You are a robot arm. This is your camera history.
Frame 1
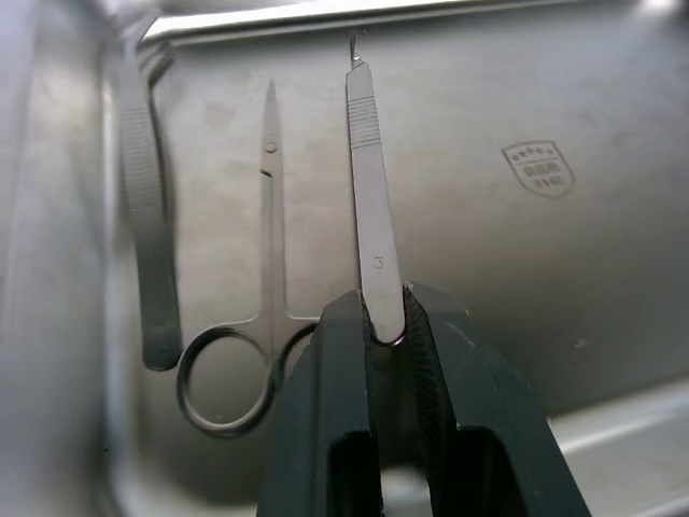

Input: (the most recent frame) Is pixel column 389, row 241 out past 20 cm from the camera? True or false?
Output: false
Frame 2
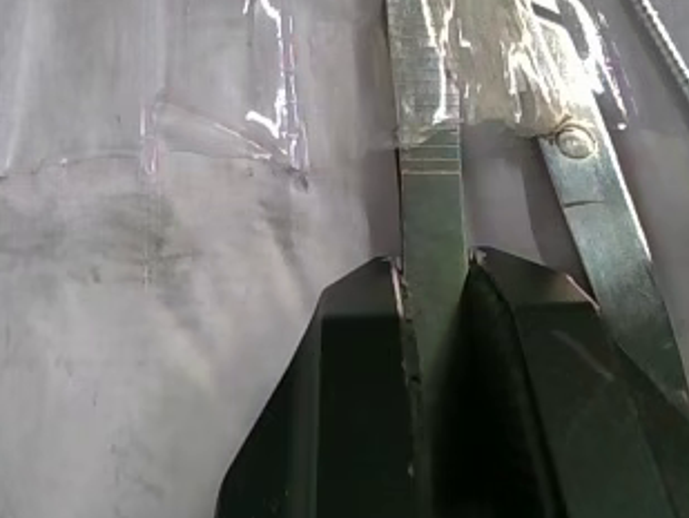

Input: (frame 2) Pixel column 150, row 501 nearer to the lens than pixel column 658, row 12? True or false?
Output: true
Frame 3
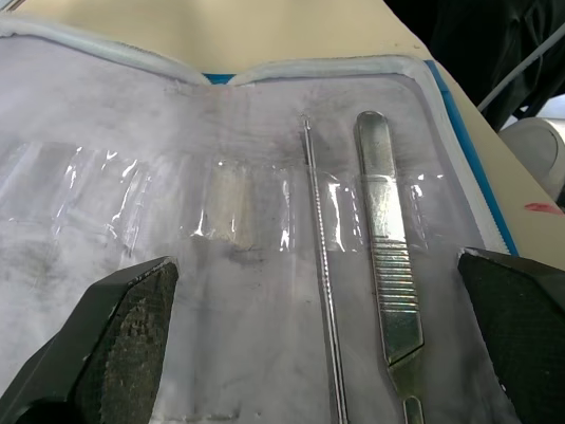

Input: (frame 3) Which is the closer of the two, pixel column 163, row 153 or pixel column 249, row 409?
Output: pixel column 249, row 409
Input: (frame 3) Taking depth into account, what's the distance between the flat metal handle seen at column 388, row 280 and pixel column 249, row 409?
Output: 4.7 cm
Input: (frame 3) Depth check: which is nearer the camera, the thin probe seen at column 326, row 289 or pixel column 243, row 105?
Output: the thin probe seen at column 326, row 289
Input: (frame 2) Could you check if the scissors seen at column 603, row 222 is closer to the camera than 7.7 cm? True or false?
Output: false
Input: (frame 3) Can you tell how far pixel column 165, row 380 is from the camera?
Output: 9.3 cm
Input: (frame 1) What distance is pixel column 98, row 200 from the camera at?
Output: 12.1 cm
